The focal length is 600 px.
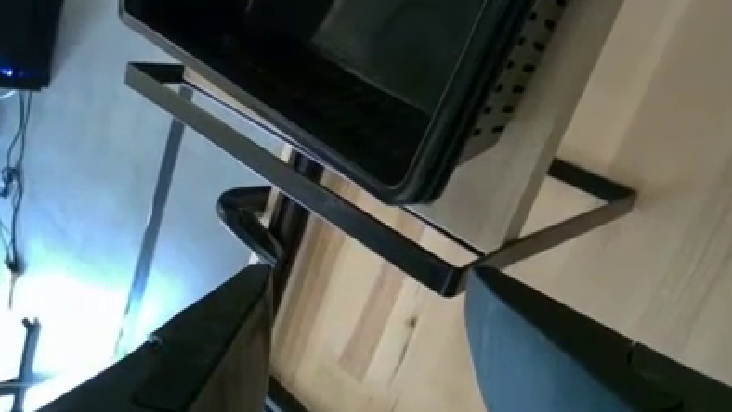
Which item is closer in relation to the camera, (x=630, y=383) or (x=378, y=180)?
(x=630, y=383)

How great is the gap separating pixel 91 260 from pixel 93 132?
1.630 ft

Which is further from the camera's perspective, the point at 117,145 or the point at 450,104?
the point at 117,145

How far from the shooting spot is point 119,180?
212.2cm

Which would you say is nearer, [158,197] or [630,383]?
[630,383]

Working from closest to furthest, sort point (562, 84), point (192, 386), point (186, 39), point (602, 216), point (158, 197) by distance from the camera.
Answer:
1. point (192, 386)
2. point (562, 84)
3. point (186, 39)
4. point (602, 216)
5. point (158, 197)

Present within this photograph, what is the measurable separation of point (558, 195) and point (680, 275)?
7.2 centimetres

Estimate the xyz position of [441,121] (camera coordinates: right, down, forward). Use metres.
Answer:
(0.017, -0.020, 0.142)

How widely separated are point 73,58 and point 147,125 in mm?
602

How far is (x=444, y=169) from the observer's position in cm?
15.3

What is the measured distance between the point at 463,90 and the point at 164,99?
6.84 inches

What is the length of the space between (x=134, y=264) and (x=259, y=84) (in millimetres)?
2062

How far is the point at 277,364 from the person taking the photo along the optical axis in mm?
491

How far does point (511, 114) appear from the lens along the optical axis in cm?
19.8

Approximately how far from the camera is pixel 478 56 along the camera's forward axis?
13.7 centimetres

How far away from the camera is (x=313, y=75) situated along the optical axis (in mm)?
214

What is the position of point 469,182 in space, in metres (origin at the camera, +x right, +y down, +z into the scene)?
(0.035, -0.008, 0.209)

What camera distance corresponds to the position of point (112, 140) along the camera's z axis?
2136mm

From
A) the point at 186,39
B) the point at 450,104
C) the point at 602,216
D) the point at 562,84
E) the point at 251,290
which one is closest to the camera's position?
the point at 251,290

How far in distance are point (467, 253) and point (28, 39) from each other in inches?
99.95

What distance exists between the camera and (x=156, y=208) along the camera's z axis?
198.6 centimetres

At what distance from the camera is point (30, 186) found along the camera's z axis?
257.9 centimetres

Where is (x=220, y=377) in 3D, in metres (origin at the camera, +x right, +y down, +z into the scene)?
(-0.017, 0.020, 0.068)
